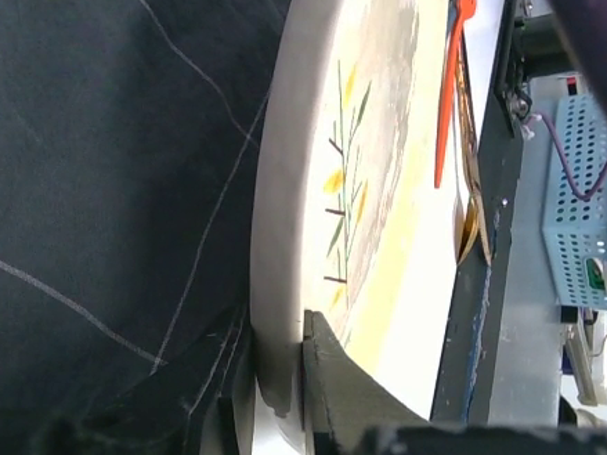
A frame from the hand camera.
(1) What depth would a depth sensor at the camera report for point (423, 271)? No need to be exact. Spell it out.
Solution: Thirty-six centimetres
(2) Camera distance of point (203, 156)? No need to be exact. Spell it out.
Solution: Eighteen centimetres
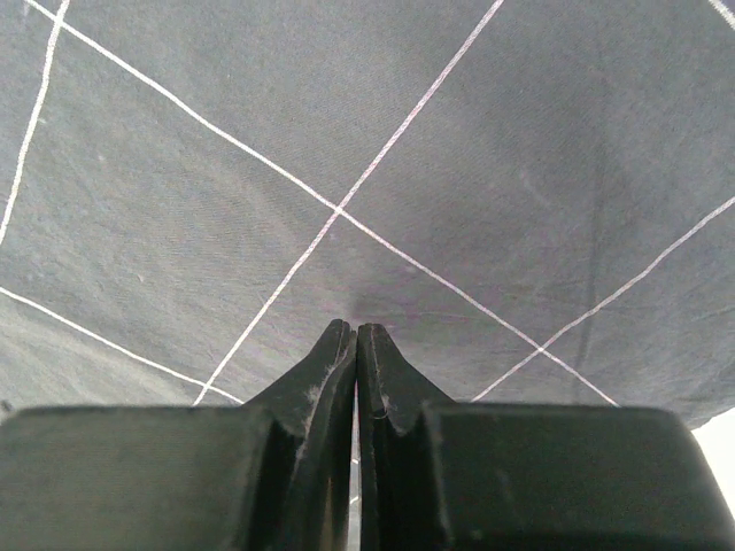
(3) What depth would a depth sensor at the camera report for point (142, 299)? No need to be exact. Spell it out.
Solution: Sixteen centimetres
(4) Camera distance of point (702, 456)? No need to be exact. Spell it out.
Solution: Three centimetres
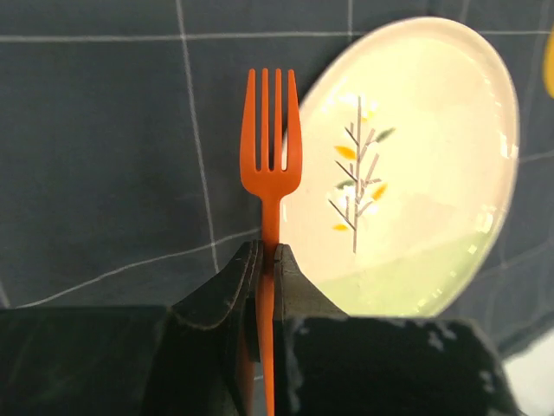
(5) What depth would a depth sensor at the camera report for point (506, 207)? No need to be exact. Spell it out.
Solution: Twenty-nine centimetres
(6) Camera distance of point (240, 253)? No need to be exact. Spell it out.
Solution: Twelve centimetres
